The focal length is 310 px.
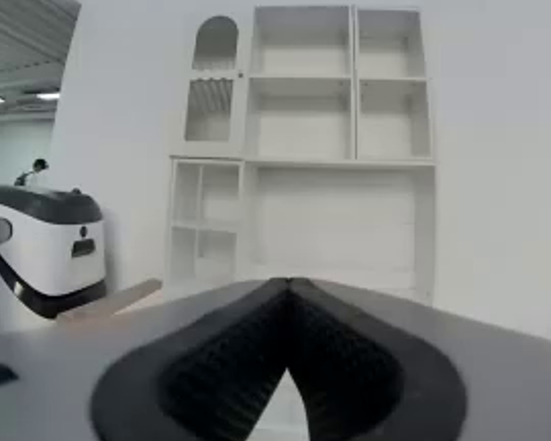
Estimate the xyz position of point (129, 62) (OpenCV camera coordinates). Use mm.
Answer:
(-862, -864, 1520)

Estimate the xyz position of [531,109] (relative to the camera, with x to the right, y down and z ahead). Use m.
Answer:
(1.180, -0.441, 1.083)

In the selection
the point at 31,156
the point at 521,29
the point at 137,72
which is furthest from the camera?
the point at 31,156

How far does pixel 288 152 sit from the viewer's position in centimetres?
131.1

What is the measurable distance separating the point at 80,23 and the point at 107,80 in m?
0.610

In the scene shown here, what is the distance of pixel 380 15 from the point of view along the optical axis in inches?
39.57

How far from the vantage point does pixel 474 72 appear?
1122 mm

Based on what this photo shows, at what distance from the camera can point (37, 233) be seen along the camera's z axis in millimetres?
1098

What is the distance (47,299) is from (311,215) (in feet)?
3.784

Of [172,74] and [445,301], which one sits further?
[172,74]

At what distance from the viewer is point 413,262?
128.6cm

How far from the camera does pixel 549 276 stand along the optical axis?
1.144 m

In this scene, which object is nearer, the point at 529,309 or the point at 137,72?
the point at 529,309

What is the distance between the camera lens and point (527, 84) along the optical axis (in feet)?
3.521

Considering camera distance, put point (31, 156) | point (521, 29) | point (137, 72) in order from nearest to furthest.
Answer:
1. point (521, 29)
2. point (137, 72)
3. point (31, 156)

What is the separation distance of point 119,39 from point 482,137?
6.724 feet

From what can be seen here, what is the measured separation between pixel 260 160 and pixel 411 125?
0.679 meters

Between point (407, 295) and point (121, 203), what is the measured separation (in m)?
1.444

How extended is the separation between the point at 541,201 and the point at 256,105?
1.347 meters

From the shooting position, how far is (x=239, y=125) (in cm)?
107.9

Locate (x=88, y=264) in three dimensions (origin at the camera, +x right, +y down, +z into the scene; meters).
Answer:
(-0.846, 0.233, 1.340)

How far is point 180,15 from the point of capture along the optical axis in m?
1.416

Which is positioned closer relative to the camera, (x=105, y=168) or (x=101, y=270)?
(x=101, y=270)
